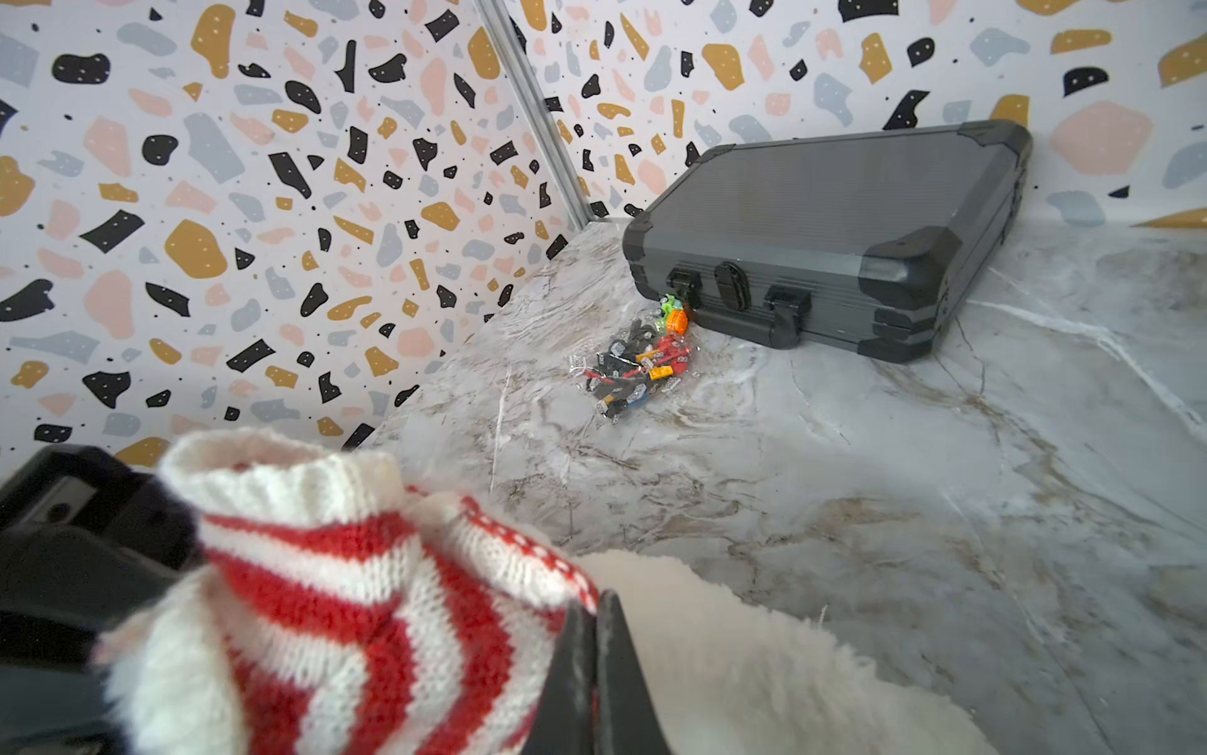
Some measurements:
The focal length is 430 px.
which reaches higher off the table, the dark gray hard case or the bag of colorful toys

The dark gray hard case

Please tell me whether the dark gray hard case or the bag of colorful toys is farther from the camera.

The bag of colorful toys

